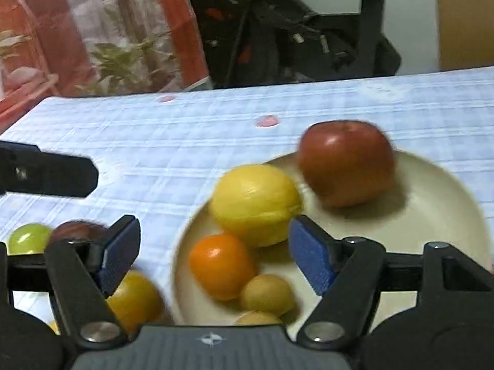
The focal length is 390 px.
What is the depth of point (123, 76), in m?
1.18
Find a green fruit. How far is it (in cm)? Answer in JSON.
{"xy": [27, 236], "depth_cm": 27.0}
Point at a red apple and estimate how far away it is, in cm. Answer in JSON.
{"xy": [346, 162], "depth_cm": 23.8}
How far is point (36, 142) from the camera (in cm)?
54.3
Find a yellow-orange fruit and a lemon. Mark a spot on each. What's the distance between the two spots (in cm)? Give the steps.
Yellow-orange fruit: at (134, 297), depth ≈ 20.7 cm
Lemon: at (254, 203), depth ≈ 23.5 cm
Offset across the image ≈ 8.8 cm
Depth offset = 23.5 - 20.7 = 2.8 cm
Total distance = sqrt(offset across the image^2 + depth offset^2) = sqrt(8.8^2 + 2.8^2) = 9.2 cm
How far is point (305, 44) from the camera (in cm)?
103.3
